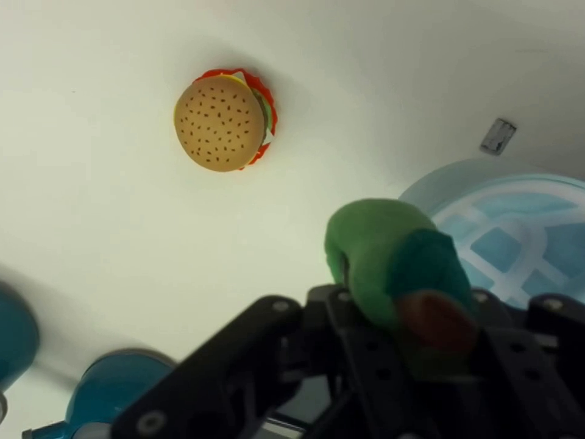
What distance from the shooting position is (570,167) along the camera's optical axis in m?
0.357

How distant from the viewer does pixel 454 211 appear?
0.651ft

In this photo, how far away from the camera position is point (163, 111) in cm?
37.3

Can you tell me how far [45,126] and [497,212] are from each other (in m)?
0.363

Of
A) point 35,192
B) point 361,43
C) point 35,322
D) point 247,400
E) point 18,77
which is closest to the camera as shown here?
point 247,400

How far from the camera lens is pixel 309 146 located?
1.214 feet

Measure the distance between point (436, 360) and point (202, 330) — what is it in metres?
0.350

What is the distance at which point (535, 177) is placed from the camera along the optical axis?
18.2cm

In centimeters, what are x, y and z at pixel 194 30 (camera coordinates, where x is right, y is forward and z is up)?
(-7.7, 35.2, 14.9)

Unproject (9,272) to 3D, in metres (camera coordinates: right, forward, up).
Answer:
(-0.270, 0.430, -0.050)

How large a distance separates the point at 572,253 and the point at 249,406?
6.88 inches

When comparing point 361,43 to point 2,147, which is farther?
point 2,147

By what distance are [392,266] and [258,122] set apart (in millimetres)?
214

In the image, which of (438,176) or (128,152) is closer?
(438,176)

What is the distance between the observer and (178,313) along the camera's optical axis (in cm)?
42.6

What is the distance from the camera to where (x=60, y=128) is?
1.262ft

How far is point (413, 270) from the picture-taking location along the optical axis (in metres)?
0.128

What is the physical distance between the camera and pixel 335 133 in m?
0.365

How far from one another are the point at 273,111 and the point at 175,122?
78mm

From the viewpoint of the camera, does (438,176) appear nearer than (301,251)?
Yes

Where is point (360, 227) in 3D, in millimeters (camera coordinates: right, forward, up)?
(24, 155, -3)

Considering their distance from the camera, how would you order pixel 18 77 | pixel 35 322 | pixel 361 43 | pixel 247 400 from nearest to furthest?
pixel 247 400, pixel 361 43, pixel 18 77, pixel 35 322

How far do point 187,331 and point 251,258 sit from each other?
0.335ft
